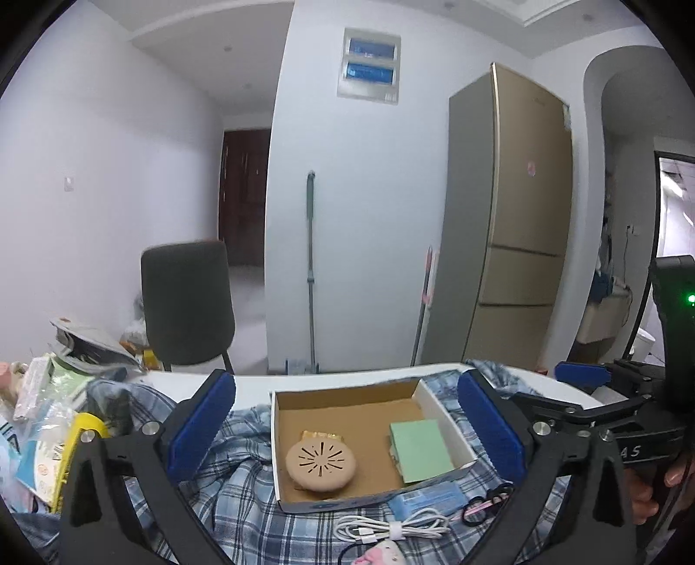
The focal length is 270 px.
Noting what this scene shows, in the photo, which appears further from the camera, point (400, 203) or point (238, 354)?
point (238, 354)

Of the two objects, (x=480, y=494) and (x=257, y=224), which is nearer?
(x=480, y=494)

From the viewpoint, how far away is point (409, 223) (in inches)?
54.70

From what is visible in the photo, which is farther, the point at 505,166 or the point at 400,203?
the point at 400,203

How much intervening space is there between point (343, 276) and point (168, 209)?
6.936 feet

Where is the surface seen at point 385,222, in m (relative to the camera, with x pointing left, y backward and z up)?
(-0.202, -1.377, 0.375)

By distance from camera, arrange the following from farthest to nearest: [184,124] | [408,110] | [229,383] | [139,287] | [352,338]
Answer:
[184,124] > [139,287] > [352,338] > [408,110] > [229,383]

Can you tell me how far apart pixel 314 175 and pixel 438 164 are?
26.78 inches

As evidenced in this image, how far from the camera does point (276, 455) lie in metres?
0.269

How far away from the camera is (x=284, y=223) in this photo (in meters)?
1.321

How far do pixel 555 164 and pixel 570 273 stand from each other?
66.8 centimetres

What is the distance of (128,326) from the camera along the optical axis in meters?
1.633

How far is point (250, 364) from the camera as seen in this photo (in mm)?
1804

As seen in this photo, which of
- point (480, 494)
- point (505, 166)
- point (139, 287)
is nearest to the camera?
point (480, 494)

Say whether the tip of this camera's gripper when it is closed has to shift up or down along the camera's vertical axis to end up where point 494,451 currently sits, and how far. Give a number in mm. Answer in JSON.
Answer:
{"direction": "down", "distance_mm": 21}

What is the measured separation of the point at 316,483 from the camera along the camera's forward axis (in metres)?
0.234

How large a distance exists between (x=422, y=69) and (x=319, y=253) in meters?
1.263

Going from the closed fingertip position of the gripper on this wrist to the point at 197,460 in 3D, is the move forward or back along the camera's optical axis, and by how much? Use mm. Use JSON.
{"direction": "back", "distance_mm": 63}

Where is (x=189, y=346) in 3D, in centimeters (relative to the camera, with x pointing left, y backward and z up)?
(66.8, -97.3, -22.4)

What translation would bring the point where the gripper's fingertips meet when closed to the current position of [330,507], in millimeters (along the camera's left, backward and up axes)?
(18, -93, -200)

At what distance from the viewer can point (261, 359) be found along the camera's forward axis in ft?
6.191

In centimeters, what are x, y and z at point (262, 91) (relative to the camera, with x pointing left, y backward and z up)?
(104.5, -248.5, 248.7)

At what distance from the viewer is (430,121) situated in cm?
120.5

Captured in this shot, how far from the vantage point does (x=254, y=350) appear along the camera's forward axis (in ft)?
6.512

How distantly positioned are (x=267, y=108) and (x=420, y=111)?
118.88 inches

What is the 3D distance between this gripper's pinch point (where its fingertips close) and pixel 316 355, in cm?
150.3

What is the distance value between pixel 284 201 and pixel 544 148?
51.20 inches
